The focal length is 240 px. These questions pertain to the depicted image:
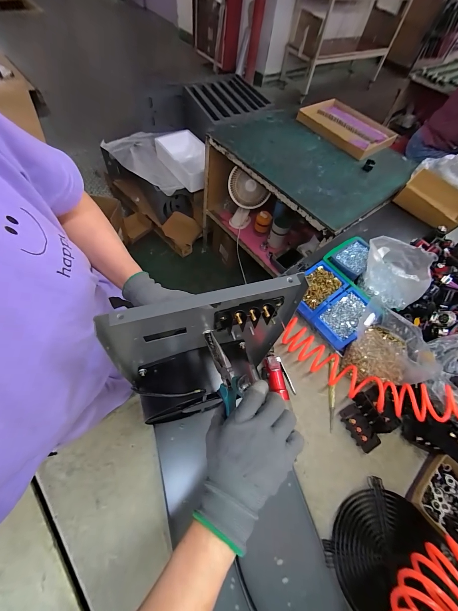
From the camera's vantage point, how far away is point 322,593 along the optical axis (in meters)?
0.418

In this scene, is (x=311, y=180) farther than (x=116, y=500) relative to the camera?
Yes

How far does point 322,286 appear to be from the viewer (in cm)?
66.6

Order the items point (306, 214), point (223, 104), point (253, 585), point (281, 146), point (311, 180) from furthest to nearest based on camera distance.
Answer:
1. point (223, 104)
2. point (281, 146)
3. point (311, 180)
4. point (306, 214)
5. point (253, 585)

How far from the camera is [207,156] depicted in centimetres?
116.5

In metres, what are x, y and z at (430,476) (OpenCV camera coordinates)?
(0.416, 0.353, 0.497)

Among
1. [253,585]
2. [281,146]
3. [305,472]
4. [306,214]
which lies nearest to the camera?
[253,585]

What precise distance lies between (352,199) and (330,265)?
438 mm

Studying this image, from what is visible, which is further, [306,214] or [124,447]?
[306,214]

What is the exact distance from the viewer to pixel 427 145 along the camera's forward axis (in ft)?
4.921

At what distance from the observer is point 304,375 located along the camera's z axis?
604 mm

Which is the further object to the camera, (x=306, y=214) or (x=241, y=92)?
(x=241, y=92)

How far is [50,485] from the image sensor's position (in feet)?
1.478

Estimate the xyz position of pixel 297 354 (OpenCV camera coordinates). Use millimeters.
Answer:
(178, 128, 626)

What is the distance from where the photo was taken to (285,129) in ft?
3.846

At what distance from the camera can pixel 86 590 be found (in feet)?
1.291

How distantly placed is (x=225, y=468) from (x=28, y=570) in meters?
0.445

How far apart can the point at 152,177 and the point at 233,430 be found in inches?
60.50

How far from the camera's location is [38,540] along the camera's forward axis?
0.416 meters

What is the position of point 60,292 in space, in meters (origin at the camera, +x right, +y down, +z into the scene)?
(-0.168, -0.013, 0.240)

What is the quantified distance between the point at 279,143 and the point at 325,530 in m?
1.362

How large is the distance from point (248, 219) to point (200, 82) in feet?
3.387

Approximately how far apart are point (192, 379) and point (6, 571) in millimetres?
435
